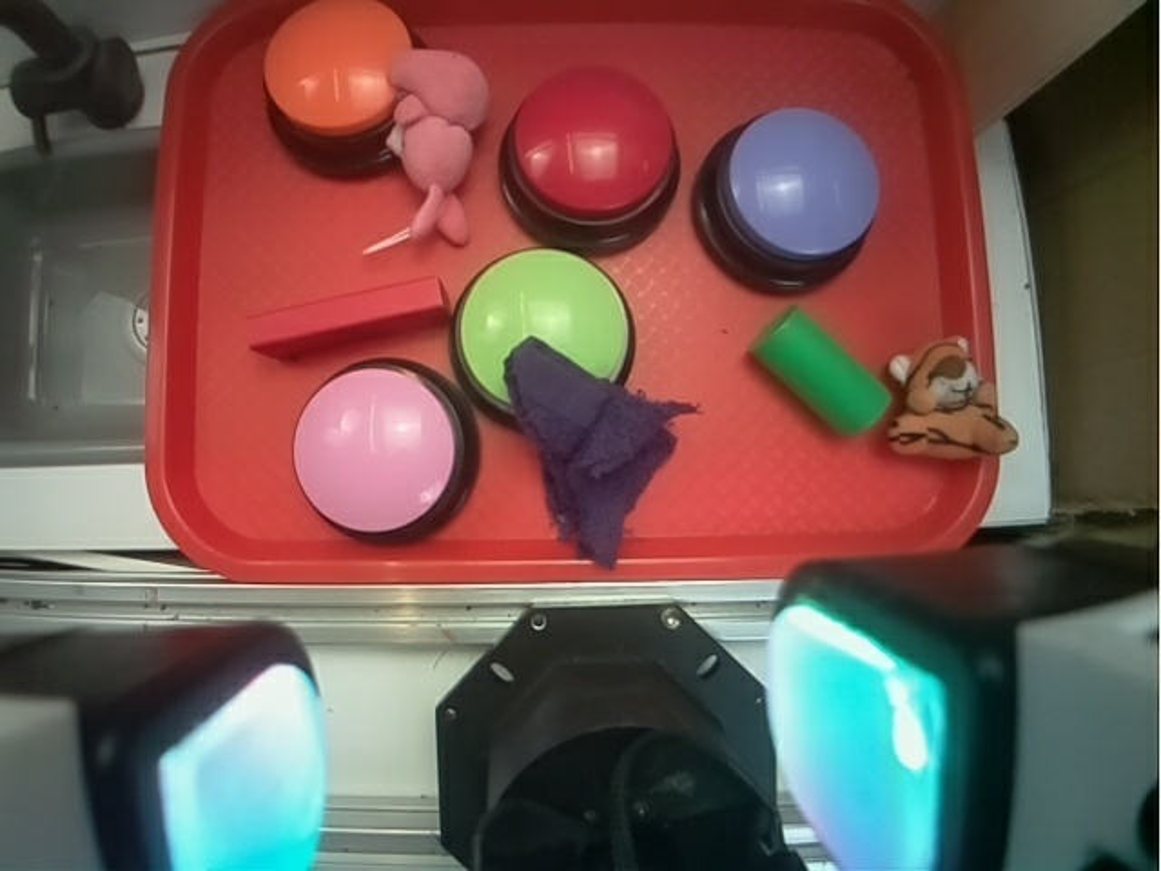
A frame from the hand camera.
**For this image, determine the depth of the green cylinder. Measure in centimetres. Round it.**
27

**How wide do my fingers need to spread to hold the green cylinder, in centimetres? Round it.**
3

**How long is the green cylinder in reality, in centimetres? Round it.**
7

